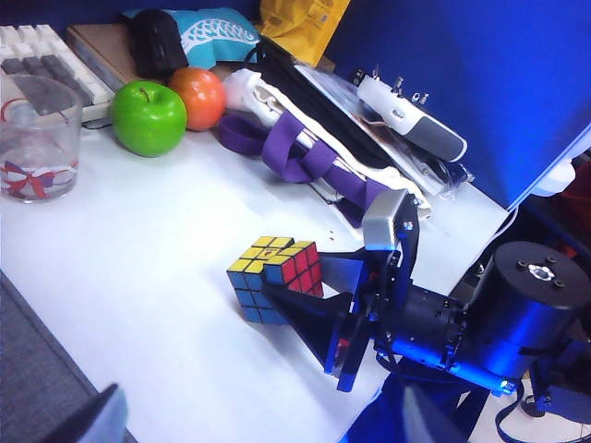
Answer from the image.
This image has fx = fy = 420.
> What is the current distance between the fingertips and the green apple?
415 mm.
